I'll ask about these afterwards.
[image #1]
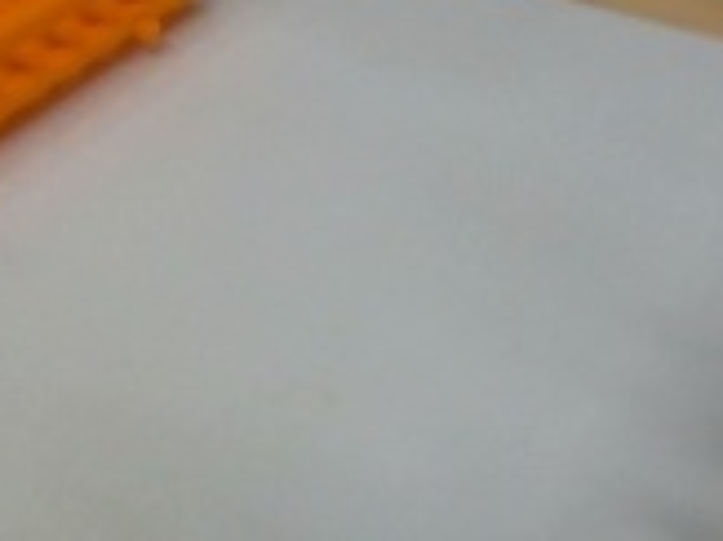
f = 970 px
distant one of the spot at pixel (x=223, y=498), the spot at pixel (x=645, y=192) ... The spot at pixel (x=645, y=192)
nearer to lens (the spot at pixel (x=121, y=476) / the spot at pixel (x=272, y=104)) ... The spot at pixel (x=121, y=476)
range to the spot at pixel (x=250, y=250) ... 335 millimetres
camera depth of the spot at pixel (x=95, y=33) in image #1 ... 410 millimetres
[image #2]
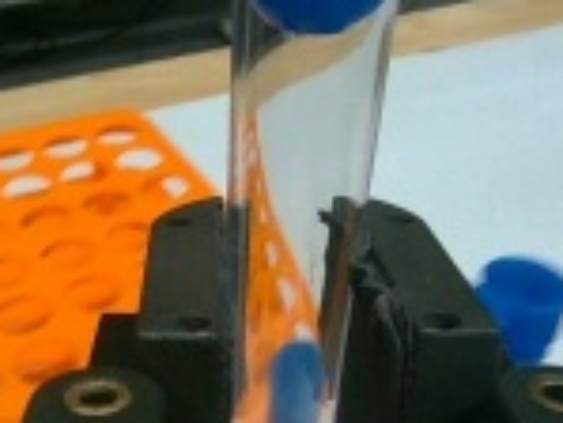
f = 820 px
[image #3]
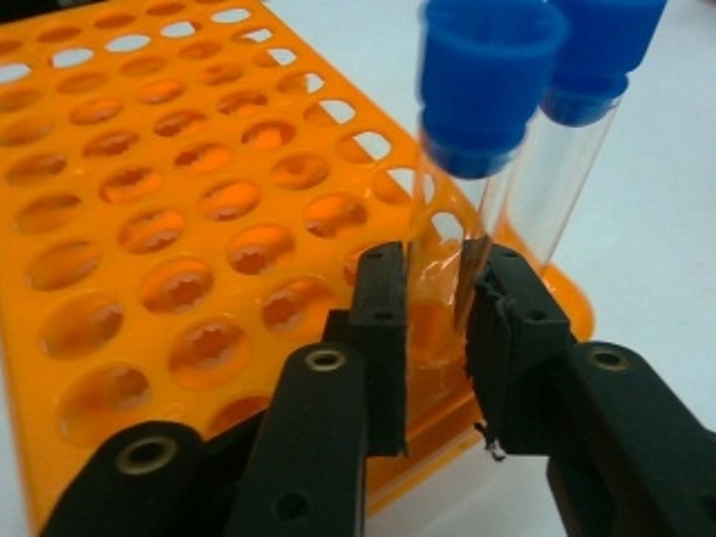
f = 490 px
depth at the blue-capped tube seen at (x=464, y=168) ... 60 millimetres
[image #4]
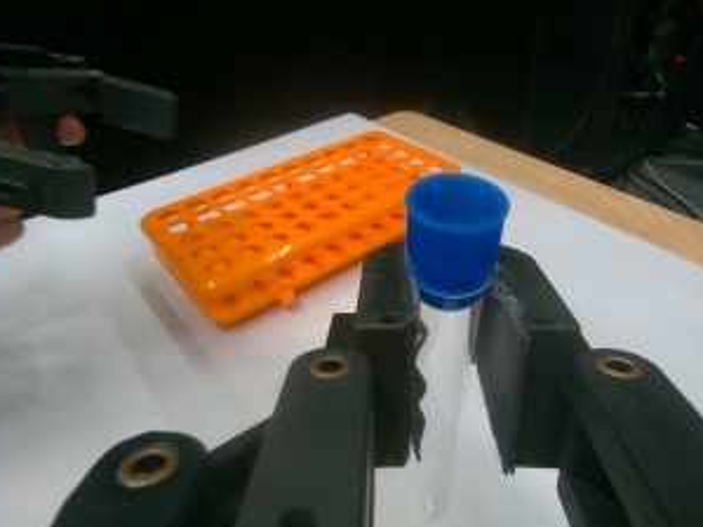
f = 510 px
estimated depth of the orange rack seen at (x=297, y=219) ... 389 millimetres
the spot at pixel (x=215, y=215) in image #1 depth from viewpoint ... 349 millimetres
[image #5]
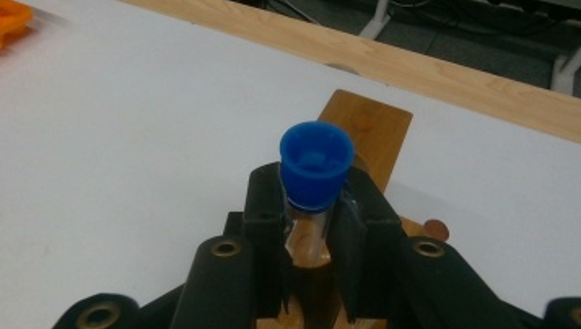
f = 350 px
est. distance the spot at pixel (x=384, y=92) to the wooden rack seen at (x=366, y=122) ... 168 millimetres
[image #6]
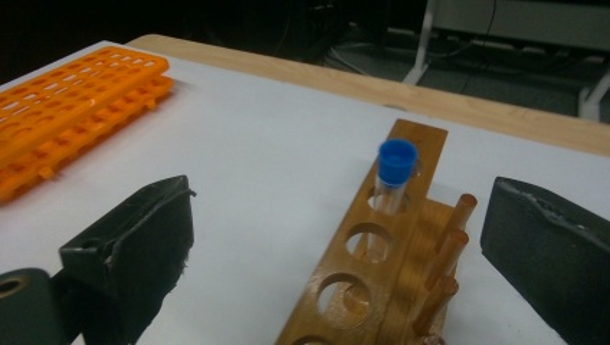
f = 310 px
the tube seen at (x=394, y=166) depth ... 131 millimetres
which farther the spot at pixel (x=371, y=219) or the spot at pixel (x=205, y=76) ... The spot at pixel (x=205, y=76)
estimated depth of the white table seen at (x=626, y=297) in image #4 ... 355 millimetres
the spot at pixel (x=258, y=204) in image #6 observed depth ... 280 millimetres
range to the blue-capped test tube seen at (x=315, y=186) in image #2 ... 72 millimetres
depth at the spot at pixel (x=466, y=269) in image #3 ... 76 millimetres
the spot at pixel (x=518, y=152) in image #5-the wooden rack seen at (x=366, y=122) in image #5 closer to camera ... The wooden rack seen at (x=366, y=122) in image #5
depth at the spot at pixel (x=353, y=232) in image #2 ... 77 millimetres
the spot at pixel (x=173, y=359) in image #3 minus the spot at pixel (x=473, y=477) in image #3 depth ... -24 millimetres
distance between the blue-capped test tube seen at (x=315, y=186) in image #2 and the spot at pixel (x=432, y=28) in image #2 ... 572 millimetres
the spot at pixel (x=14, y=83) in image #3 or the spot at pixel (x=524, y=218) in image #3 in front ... The spot at pixel (x=524, y=218) in image #3
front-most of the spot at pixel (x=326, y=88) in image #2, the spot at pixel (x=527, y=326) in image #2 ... The spot at pixel (x=326, y=88) in image #2
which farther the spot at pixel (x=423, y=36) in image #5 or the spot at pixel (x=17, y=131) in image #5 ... The spot at pixel (x=423, y=36) in image #5
